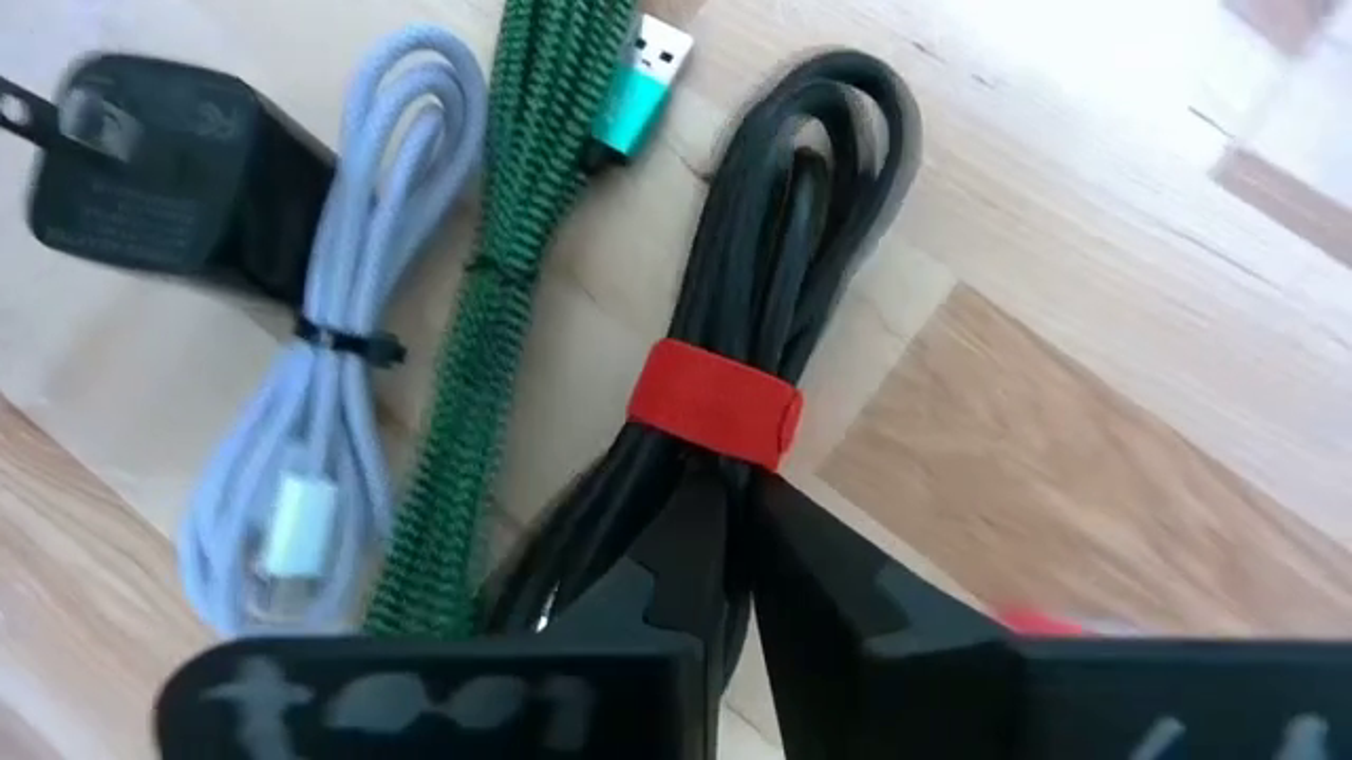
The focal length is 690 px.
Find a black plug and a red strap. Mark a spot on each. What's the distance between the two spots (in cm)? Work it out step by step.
Black plug: at (146, 178), depth ≈ 10.0 cm
Red strap: at (717, 397), depth ≈ 10.6 cm
Difference in the image plane ≈ 9.0 cm
Depth difference = 10.6 - 10.0 = 0.6 cm
Total distance = √(difference in the image plane² + depth difference²) = √(9.0² + 0.6²) = 9.0 cm
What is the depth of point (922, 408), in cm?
12.6
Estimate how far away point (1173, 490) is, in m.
0.12
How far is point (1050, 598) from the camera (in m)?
0.12
